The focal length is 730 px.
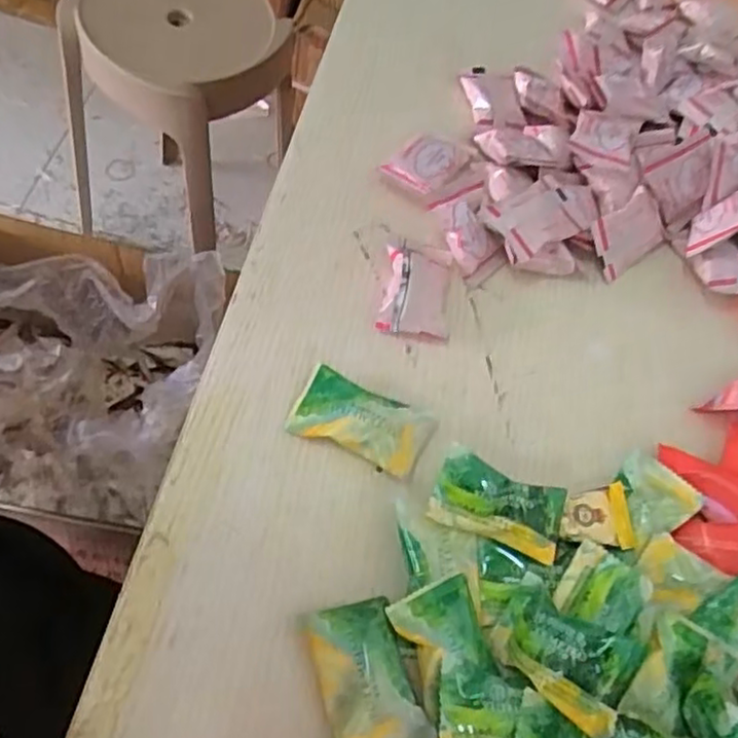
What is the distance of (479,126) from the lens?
1.609ft

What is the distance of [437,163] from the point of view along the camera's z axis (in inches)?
18.13

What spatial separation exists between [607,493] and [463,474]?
0.250 ft

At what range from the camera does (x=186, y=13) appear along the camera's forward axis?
3.268 feet

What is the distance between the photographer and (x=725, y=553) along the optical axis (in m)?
0.361

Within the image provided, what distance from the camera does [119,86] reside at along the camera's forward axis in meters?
0.932

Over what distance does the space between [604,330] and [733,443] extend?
9.4 cm

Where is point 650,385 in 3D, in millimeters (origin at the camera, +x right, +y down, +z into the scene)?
(162, 10, 419)

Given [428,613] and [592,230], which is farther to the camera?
[592,230]

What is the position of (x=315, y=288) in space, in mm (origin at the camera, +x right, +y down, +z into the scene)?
(-31, -46, 415)

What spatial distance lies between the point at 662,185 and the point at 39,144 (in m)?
1.283

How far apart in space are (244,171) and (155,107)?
0.544m

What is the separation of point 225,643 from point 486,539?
126mm

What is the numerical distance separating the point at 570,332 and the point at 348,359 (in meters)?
0.137

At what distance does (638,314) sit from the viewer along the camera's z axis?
0.442 m

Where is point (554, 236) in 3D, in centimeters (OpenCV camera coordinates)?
(11.1, -7.9, 43.2)

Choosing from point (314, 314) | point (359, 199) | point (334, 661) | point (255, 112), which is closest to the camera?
point (334, 661)

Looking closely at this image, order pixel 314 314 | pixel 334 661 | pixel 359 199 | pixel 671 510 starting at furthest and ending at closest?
pixel 359 199, pixel 314 314, pixel 671 510, pixel 334 661

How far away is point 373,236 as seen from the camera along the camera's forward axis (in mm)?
438

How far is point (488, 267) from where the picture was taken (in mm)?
438

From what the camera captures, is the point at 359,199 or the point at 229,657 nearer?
the point at 229,657

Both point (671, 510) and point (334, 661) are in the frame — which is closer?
point (334, 661)

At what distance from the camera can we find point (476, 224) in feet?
1.400
